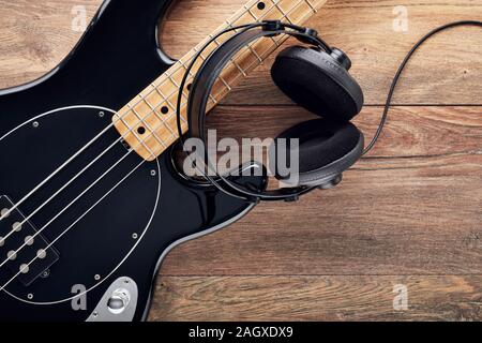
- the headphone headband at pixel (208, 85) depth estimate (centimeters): 75.8
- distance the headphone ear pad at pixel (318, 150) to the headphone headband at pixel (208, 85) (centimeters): 13.6
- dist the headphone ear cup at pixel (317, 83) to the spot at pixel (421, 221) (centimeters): 24.4
